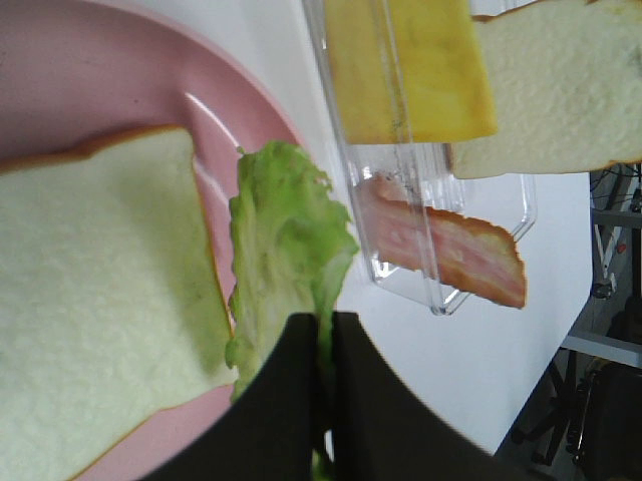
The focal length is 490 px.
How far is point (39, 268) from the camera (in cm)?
14.5
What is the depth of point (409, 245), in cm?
26.8
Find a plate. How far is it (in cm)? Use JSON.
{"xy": [90, 69], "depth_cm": 17.1}
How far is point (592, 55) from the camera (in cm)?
27.4
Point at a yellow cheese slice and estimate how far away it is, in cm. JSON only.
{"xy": [446, 87], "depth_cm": 21.4}
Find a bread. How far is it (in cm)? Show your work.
Position in the image: (114, 326)
Opposite edges: (117, 135), (117, 441)
Size in the image = 441 - 135 = 306 px
True size ≈ 10.4 cm
Depth = focal length × true size / size in the image = 490 × 10.4 / 306 = 16.7 cm
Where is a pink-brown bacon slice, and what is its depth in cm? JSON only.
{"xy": [479, 263], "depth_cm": 23.5}
